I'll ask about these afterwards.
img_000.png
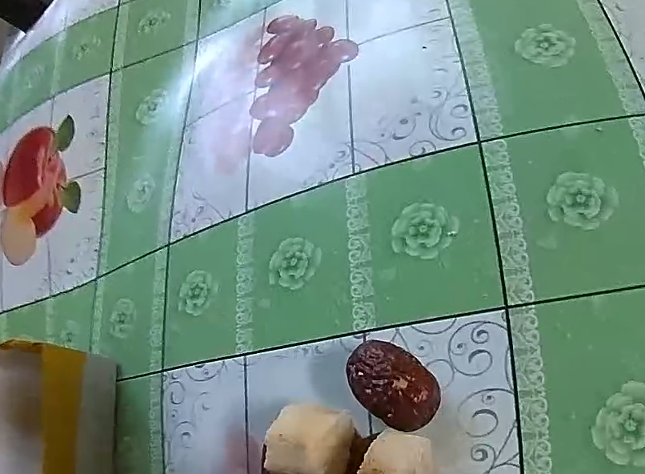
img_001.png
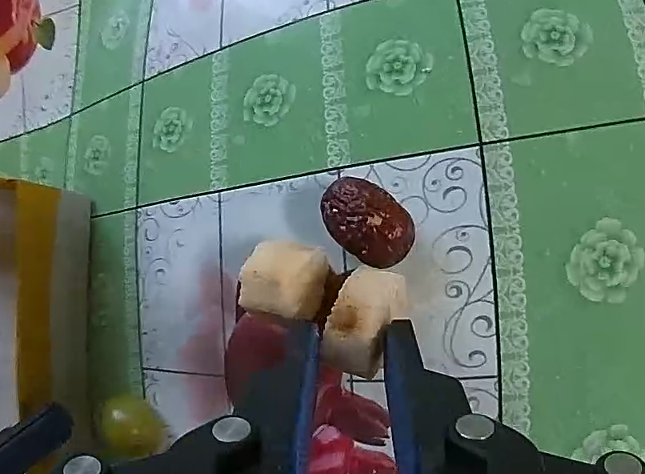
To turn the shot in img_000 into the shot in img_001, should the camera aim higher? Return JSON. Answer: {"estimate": "no"}
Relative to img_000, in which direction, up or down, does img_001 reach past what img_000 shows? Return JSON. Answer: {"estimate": "down"}
